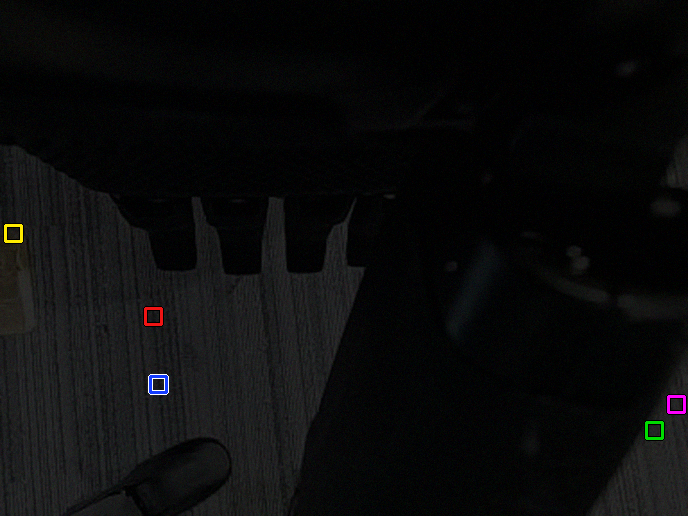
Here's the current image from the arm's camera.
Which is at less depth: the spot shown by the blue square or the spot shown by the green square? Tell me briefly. Should be the spot shown by the blue square.
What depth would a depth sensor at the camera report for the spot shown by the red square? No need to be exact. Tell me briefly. Somewhere near 24 inches.
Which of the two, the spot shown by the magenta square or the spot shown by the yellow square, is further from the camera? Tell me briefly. The spot shown by the magenta square, it's more distant.
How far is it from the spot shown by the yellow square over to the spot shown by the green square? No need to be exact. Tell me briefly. Roughly 32 inches.
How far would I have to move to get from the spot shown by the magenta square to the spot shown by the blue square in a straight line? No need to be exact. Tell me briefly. The distance is about 26 inches.
